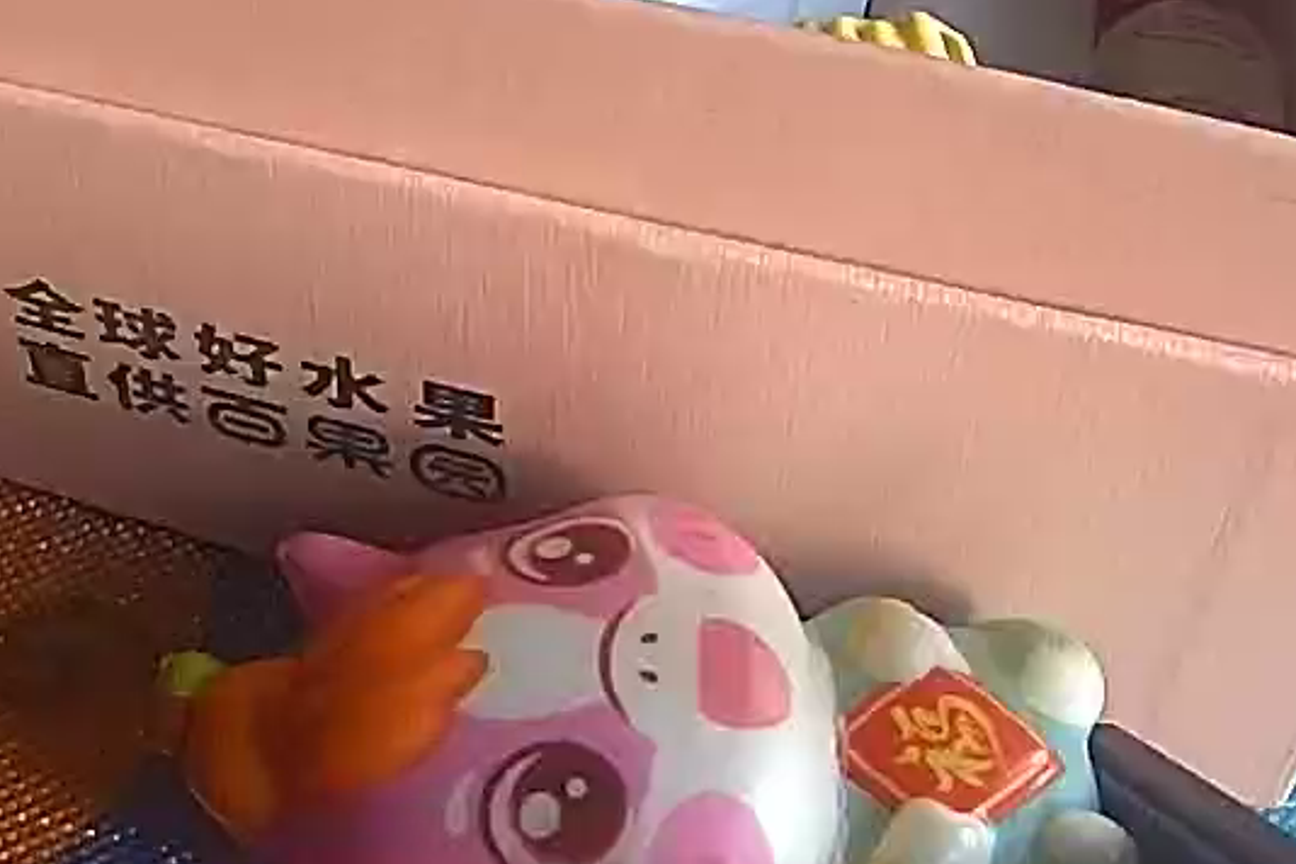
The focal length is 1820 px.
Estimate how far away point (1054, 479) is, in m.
0.136
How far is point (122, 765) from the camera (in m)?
0.159
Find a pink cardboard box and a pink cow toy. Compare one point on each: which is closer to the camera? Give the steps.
Pink cardboard box: pixel (183, 222), depth: about 15.3 cm
Pink cow toy: pixel (532, 780), depth: about 11.4 cm
Compare the depths: 11.4 < 15.3
Answer: pink cow toy
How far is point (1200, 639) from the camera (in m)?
0.140
